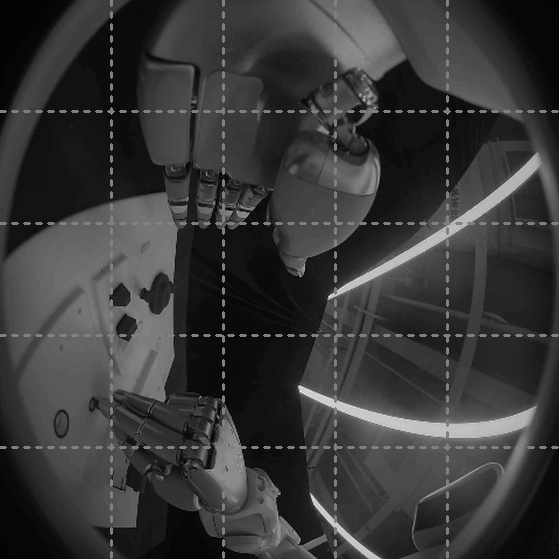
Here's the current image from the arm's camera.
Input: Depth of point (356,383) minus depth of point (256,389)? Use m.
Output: approx. 0.98 metres
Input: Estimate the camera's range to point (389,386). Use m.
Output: approx. 1.68 metres
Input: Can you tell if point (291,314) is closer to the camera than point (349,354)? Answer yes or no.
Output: yes
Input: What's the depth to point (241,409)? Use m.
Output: approx. 1.05 metres
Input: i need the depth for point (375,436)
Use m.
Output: approx. 1.56 metres
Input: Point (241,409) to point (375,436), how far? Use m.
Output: approx. 2.01 metres
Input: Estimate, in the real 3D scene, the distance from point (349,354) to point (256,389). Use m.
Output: approx. 1.61 metres
